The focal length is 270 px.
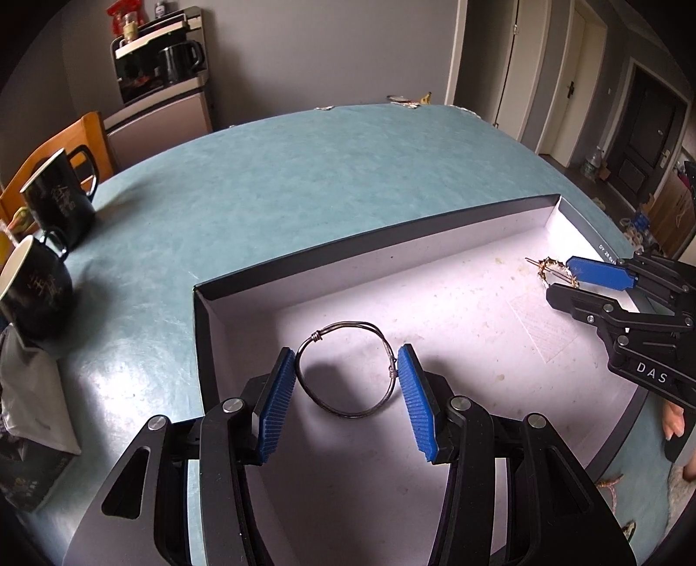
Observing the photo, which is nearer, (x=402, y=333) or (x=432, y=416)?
(x=432, y=416)

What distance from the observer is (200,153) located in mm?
299

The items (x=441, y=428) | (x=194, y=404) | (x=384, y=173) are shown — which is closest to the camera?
(x=441, y=428)

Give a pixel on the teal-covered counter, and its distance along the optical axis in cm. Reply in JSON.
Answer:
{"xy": [305, 174], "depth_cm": 24.7}

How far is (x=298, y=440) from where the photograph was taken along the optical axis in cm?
11.2

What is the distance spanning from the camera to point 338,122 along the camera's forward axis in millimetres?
340

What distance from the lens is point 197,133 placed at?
705 millimetres

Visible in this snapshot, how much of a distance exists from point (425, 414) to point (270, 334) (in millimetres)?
97

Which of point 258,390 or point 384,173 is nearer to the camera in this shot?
point 258,390

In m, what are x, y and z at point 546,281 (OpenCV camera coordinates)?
(0.151, -0.005, 0.164)

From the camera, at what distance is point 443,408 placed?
7.6 centimetres

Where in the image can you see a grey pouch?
(31, 392)

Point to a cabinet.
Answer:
(161, 61)

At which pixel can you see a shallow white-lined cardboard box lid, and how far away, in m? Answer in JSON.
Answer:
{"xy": [435, 244], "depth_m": 0.164}

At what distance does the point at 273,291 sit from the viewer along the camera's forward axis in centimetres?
14.0

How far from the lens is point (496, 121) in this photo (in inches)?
69.47

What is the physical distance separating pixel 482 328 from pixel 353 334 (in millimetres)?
78

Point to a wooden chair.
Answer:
[65,144]

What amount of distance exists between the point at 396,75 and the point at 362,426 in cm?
154.0

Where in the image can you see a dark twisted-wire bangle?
(346, 370)

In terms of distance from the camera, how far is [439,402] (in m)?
0.079

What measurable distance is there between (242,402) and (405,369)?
0.221 ft

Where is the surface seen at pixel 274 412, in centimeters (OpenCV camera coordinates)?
(-2.5, 4.2, 8.2)
